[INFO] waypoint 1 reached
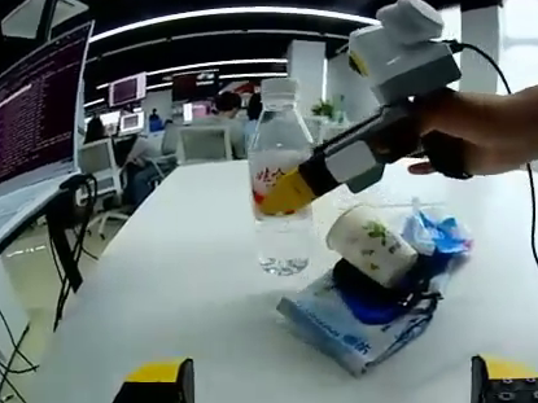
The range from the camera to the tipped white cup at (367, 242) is 0.260 metres.
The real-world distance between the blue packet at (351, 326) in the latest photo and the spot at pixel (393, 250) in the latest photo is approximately 0.084 metres.
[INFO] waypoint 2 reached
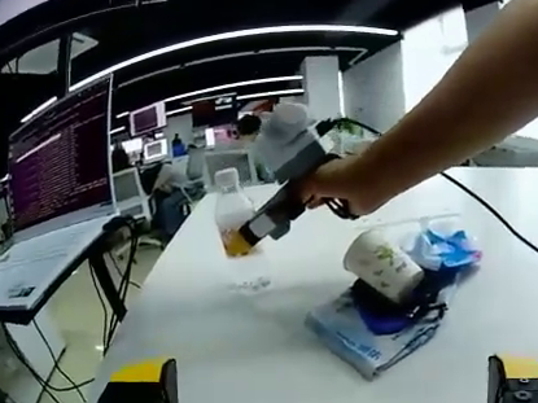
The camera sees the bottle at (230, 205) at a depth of 0.363 metres.
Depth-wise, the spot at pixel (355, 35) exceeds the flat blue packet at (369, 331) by 4.218 metres.
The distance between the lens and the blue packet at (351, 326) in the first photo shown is 0.228 metres.
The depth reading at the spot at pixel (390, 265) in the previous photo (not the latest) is 0.242 metres.
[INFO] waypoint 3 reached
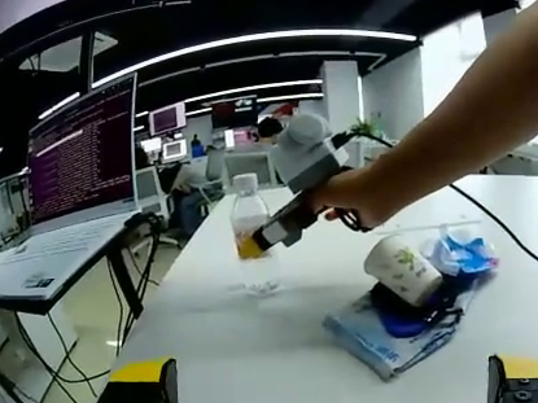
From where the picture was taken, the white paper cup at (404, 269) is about 0.282 metres away.
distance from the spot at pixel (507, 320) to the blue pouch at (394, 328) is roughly 0.160 metres
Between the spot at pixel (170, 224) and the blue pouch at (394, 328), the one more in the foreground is the blue pouch at (394, 328).
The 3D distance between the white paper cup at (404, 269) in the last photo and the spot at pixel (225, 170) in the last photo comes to 2.140 metres.
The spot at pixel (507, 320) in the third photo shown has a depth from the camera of 0.222 metres.
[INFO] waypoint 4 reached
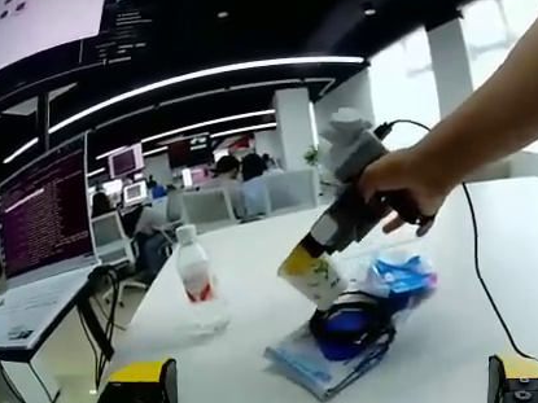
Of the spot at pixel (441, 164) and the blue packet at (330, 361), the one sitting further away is the blue packet at (330, 361).
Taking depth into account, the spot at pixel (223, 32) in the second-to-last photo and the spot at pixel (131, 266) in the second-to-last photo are 3.575 metres apart.
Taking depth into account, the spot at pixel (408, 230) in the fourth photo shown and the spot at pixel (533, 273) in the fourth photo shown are 0.390 metres apart.
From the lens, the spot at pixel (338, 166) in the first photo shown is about 0.178 metres away.
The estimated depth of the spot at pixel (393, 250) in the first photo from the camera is 0.245 metres.
